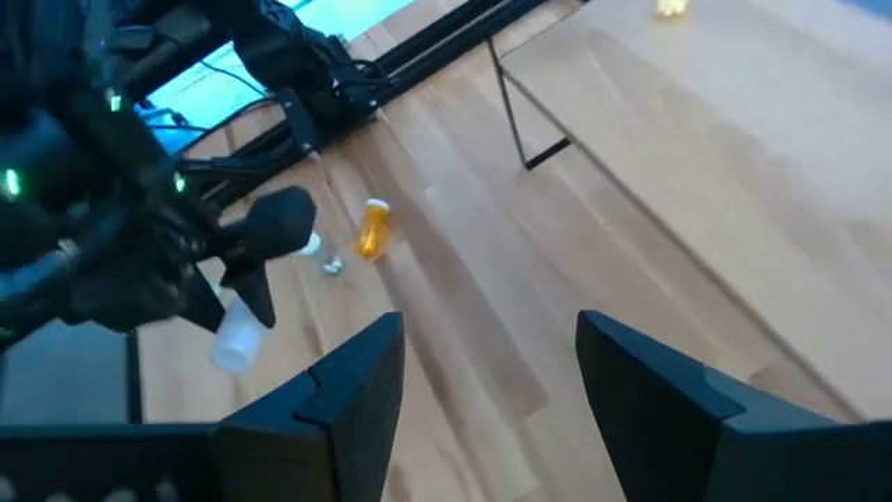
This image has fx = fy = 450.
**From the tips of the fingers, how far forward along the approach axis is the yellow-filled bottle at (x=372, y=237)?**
about 387 millimeters

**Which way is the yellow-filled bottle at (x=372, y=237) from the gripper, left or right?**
left

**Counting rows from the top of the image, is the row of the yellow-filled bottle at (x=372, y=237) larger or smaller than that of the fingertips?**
smaller

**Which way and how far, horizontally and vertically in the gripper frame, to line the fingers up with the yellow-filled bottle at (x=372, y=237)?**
103 millimeters left / 108 millimeters down

